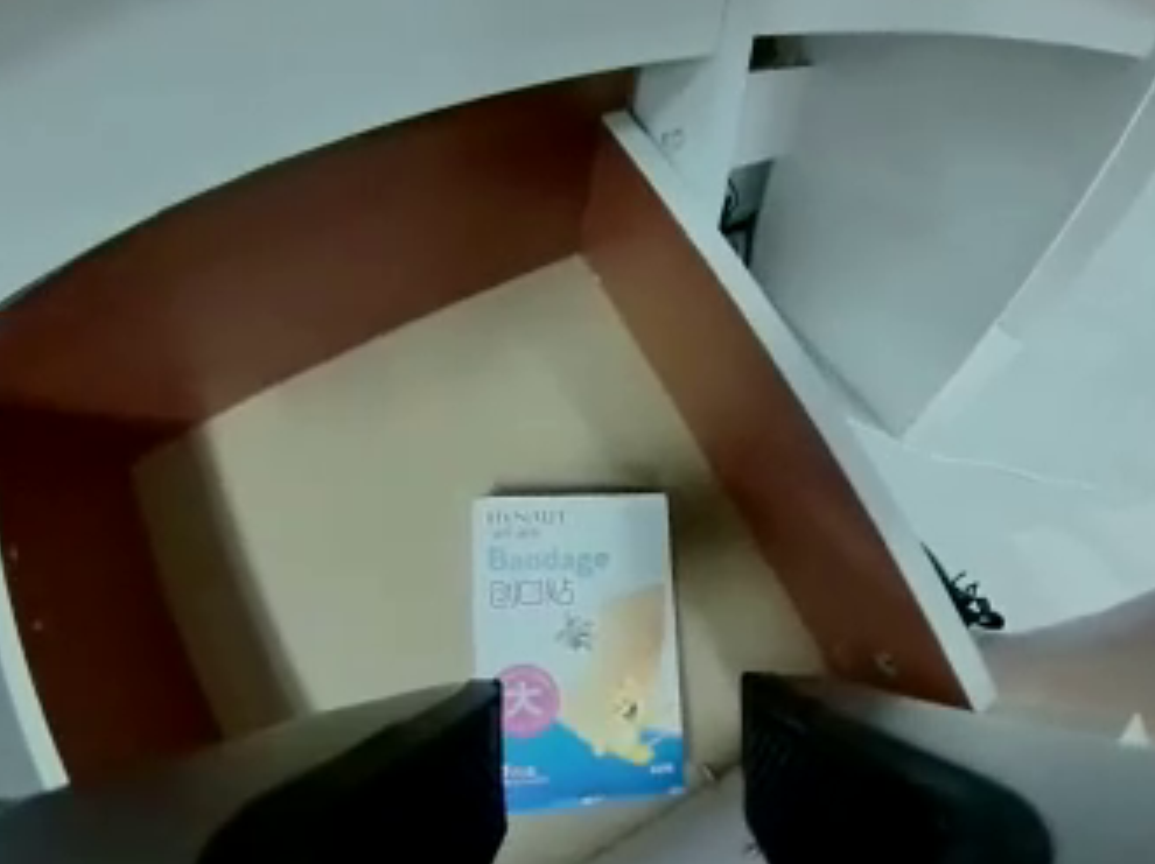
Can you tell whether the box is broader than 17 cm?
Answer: no
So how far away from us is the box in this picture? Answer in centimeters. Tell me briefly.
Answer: Around 21.5 cm.
